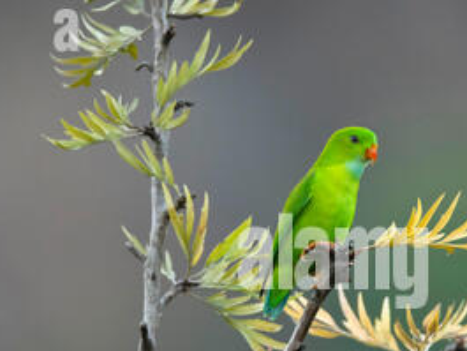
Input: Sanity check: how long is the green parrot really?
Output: 133 mm.
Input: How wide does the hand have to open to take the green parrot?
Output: 41 mm.
